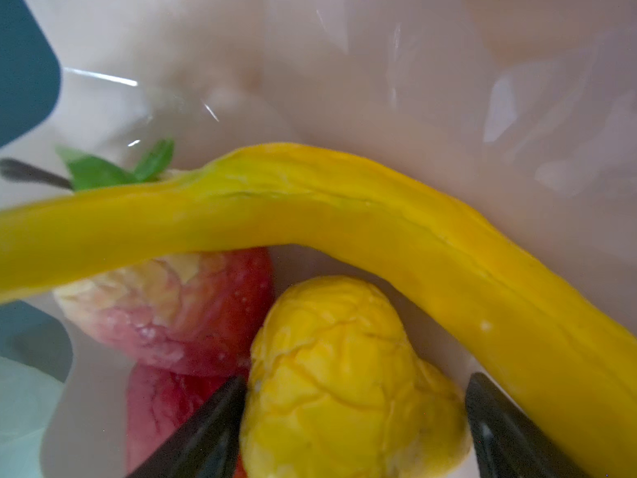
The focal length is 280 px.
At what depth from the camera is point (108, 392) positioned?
12.6cm

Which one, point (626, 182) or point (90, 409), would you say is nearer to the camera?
point (626, 182)

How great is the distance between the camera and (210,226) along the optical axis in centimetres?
7.0

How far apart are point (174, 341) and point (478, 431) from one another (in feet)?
0.301

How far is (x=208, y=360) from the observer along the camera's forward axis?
9.0cm

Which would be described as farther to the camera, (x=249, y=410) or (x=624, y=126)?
(x=249, y=410)

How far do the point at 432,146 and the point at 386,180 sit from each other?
0.018 metres

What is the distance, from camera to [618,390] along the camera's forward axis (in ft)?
0.178

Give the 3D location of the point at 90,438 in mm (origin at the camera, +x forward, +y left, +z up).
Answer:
(125, 90, -75)

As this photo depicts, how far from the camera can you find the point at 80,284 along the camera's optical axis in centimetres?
7.3

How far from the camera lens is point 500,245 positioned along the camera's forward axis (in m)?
0.064

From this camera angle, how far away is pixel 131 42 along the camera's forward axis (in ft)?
0.232

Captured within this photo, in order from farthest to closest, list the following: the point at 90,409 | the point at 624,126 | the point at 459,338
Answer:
the point at 90,409
the point at 459,338
the point at 624,126

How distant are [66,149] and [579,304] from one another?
0.453ft

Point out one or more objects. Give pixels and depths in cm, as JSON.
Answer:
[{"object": "orange citrus ball", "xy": [323, 336], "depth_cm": 7.2}, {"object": "banana", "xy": [374, 218], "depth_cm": 6.7}, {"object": "strawberry", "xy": [204, 302], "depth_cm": 7.9}]

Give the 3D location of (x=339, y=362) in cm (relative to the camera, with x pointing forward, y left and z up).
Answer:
(6.9, -0.6, -2.9)

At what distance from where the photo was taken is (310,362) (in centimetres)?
7.1

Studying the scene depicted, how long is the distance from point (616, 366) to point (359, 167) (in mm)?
73
